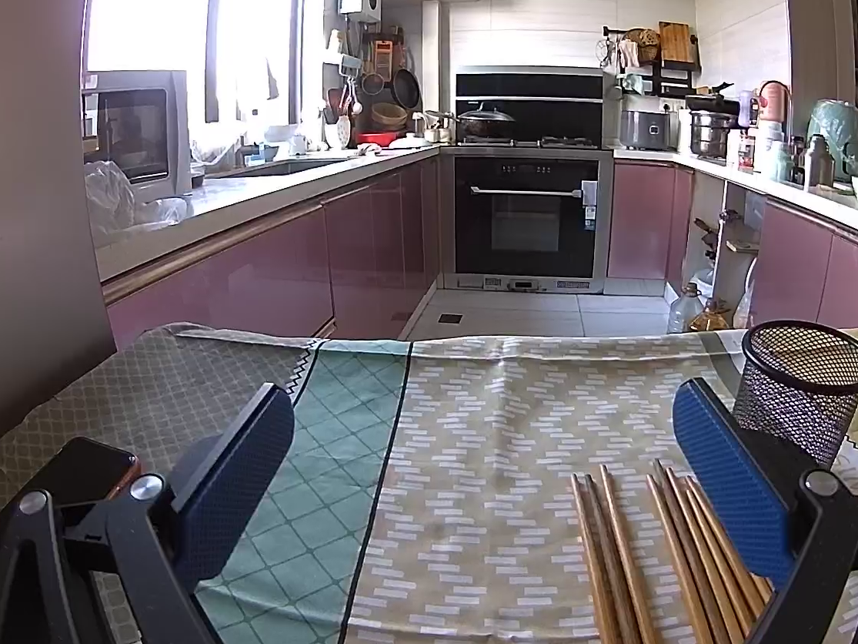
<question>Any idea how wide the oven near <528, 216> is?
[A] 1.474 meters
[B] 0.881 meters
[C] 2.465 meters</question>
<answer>[B]</answer>
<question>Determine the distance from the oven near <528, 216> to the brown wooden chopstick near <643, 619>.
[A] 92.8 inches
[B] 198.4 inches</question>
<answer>[A]</answer>
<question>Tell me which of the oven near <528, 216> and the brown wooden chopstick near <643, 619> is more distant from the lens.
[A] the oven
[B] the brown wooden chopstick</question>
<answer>[A]</answer>
